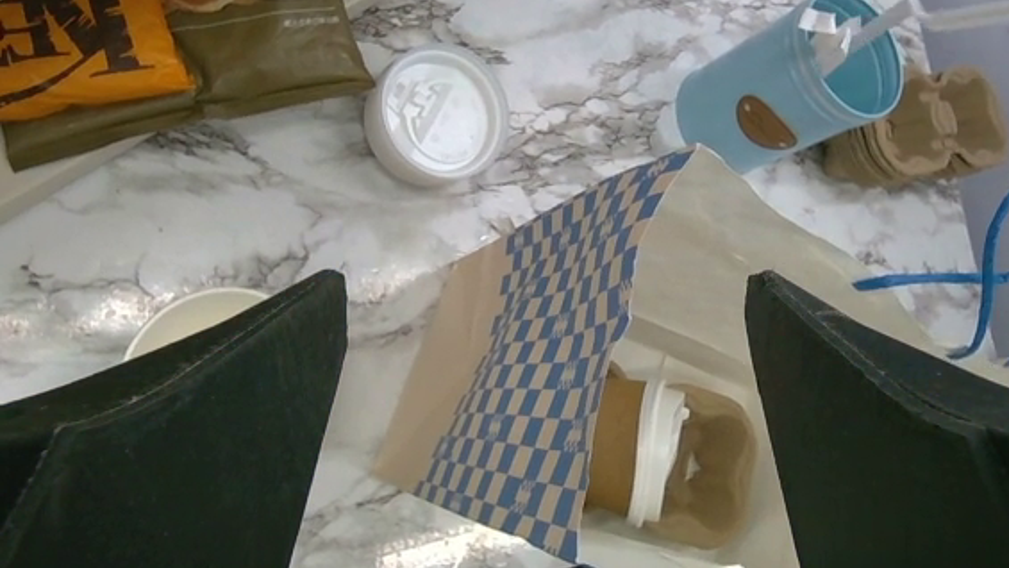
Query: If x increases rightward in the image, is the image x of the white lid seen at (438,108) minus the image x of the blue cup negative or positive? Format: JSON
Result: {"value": "negative"}
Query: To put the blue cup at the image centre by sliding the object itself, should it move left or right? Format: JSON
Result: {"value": "left"}
